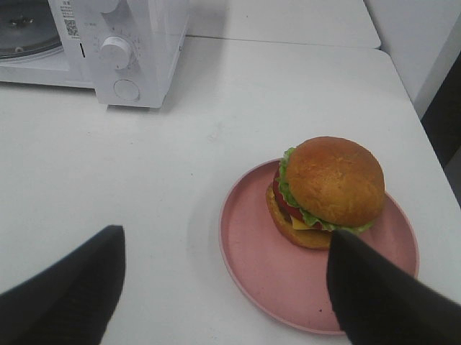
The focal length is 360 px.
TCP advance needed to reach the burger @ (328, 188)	0.201 meters.
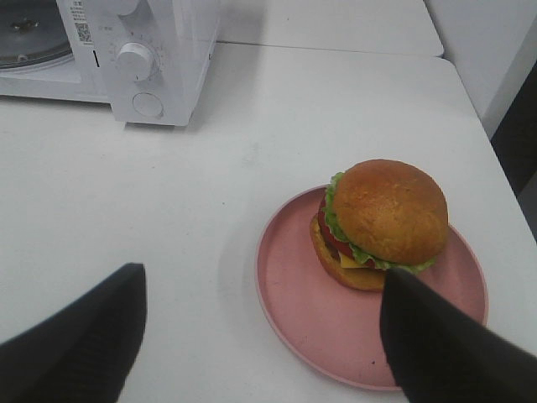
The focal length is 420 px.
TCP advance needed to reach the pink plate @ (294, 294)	0.217 meters.
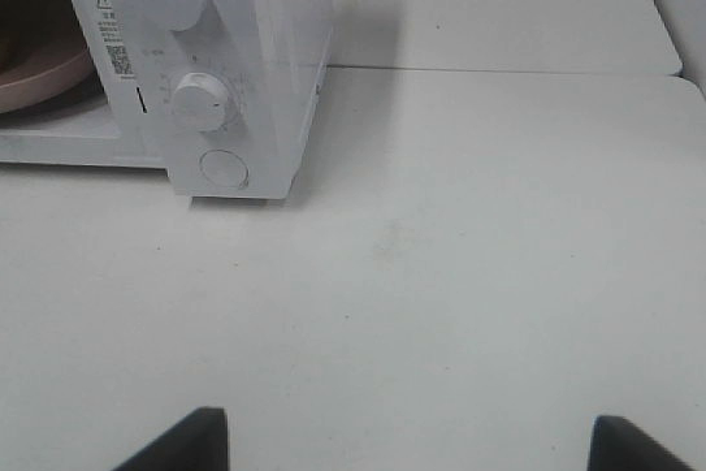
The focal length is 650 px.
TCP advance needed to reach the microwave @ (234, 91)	0.377 meters.
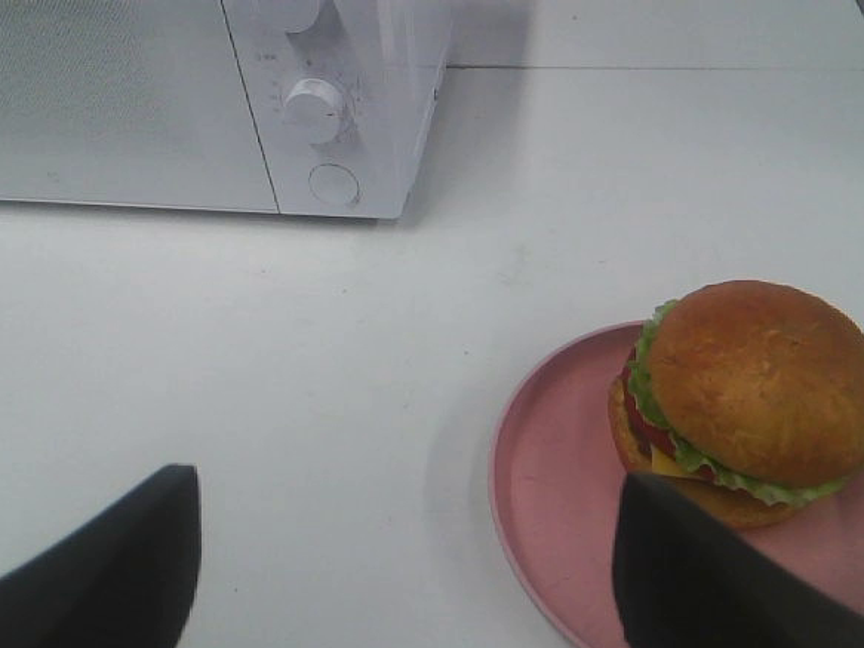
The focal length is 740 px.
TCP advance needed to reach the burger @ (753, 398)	0.178 meters.
